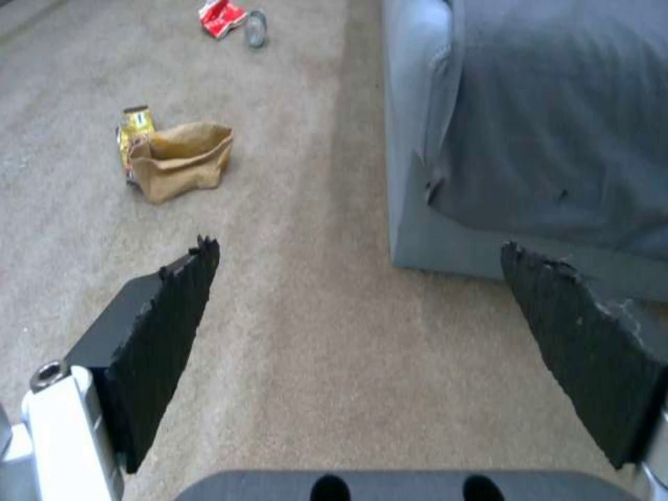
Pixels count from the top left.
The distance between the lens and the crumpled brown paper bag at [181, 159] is 623mm.
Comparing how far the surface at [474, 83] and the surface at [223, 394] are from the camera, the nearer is the surface at [474, 83].
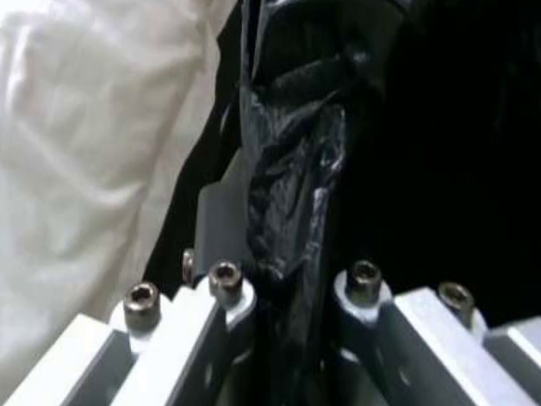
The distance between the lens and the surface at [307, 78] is 114mm.
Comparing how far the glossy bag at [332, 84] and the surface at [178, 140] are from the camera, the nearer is the glossy bag at [332, 84].
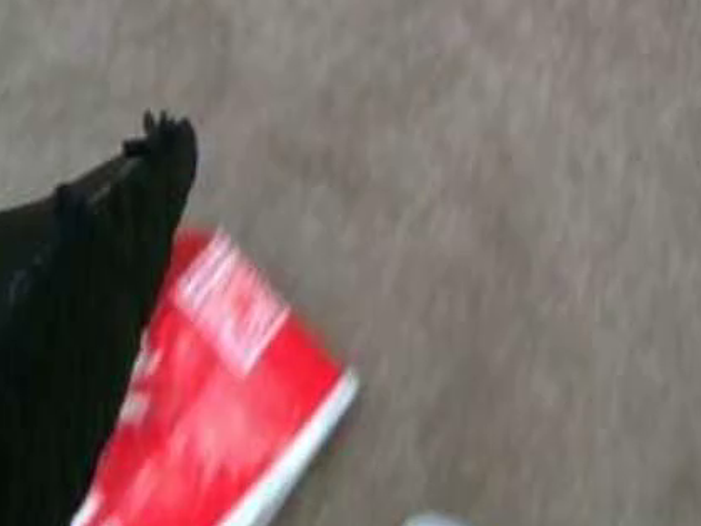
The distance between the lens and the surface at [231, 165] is 369mm.
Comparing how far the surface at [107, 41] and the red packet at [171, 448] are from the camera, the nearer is the red packet at [171, 448].
